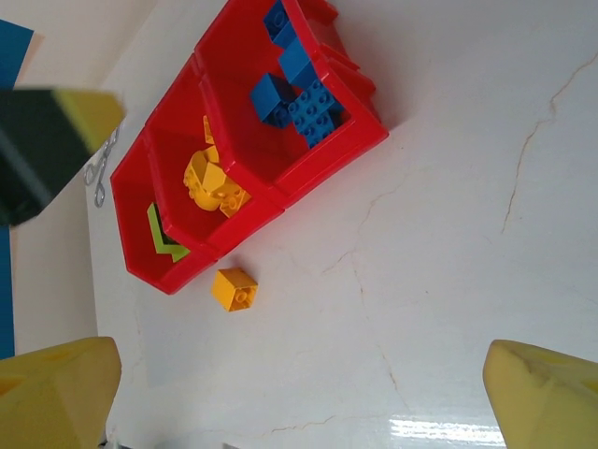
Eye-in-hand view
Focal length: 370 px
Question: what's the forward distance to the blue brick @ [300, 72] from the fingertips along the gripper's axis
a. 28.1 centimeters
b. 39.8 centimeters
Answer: a

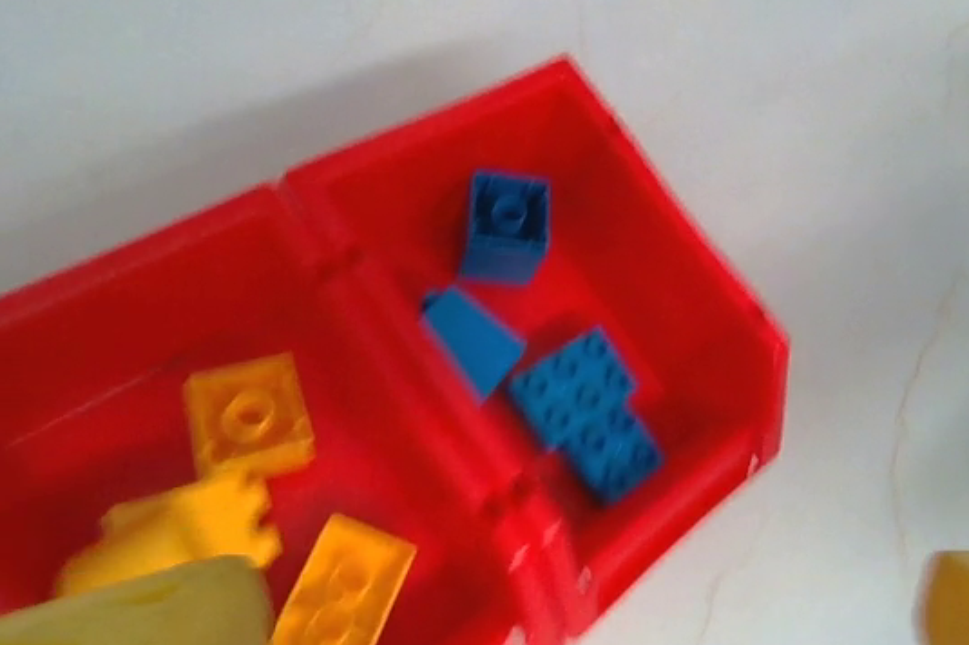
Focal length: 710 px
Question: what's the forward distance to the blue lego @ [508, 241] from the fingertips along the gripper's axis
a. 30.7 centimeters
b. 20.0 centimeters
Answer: b

